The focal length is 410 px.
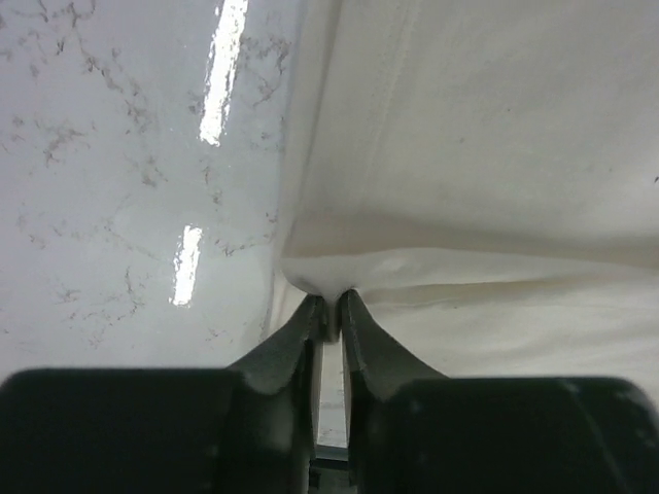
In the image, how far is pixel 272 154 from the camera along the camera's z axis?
136 mm

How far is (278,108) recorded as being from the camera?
0.412ft

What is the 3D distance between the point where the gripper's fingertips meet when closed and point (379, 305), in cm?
3.5

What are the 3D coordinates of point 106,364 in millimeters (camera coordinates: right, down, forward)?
(-119, 61, 208)

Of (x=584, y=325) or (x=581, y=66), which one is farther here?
(x=584, y=325)

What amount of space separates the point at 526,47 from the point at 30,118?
153mm

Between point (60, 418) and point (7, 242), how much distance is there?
0.540 feet

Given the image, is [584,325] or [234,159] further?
[584,325]

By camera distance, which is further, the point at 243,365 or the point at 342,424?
the point at 342,424

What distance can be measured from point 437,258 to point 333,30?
9.1 centimetres

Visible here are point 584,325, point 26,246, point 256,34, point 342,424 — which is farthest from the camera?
point 342,424

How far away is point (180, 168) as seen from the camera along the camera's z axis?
138 millimetres

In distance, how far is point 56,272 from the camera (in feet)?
0.547

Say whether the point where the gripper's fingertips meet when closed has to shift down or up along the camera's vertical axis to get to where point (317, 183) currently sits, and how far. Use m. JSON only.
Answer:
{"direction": "up", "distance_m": 0.041}

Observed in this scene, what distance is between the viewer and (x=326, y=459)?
0.945ft

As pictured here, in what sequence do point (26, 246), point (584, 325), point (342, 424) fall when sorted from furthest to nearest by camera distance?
point (342, 424) > point (584, 325) > point (26, 246)

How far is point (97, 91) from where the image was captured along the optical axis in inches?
4.76

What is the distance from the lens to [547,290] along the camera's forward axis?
0.175 meters

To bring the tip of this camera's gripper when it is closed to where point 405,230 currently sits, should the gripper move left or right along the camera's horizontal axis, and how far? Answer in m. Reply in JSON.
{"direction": "right", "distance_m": 0.028}

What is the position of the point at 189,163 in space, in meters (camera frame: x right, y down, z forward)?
(-0.049, -0.029, 0.137)

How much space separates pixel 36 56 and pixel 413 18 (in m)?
0.107

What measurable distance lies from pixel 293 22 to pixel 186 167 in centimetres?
5.9

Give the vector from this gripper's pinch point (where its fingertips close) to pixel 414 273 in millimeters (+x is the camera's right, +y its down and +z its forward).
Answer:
(34, -9, 15)

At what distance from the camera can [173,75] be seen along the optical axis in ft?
0.389

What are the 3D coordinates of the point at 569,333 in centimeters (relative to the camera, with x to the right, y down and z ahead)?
(11.4, 4.2, 19.5)

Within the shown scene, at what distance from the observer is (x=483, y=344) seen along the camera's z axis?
19.8 cm

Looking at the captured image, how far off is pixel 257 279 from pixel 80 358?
0.112 meters
